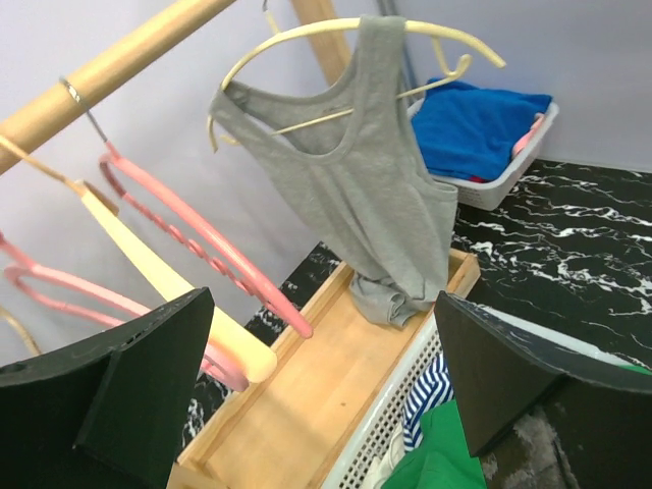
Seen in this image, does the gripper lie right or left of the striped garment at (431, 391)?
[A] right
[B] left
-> [B] left
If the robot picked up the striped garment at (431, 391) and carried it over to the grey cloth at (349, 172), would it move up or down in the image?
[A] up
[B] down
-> [A] up
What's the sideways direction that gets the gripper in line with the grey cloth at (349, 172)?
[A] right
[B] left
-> [A] right
